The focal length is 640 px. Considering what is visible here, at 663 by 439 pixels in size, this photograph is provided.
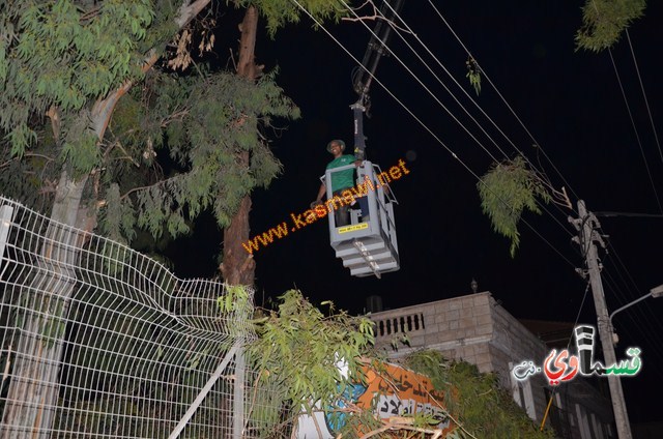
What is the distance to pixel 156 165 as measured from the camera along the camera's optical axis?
1352 centimetres

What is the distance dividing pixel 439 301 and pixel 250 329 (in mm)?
12695

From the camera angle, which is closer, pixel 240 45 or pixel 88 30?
pixel 88 30

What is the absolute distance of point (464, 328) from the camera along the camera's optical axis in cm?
1684

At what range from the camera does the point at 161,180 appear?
41.5 ft

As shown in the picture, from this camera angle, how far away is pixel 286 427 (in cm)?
557

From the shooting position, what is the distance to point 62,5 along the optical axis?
328 inches

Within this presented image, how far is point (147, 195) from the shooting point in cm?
1192

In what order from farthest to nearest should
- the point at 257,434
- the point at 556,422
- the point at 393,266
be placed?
the point at 556,422
the point at 393,266
the point at 257,434

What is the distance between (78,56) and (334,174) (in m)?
4.29

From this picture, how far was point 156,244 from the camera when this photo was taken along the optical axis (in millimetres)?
17250

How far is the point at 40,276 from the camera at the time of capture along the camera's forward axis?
3.78 metres

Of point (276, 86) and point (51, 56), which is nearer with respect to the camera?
point (51, 56)

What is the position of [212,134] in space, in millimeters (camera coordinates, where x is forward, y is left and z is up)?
(12086, 2253, 1623)

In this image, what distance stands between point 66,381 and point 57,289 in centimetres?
55

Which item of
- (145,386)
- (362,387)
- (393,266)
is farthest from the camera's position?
(393,266)

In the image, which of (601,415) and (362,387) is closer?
(362,387)

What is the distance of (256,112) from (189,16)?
7.45 ft

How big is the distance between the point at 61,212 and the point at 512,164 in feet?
27.0

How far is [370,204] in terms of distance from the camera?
33.1 ft

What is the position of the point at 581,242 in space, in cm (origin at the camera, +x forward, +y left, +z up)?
(1662, -654, -61)

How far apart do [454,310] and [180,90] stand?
9167 mm

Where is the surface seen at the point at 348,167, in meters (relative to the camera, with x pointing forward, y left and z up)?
(10.56, -0.28, 0.87)
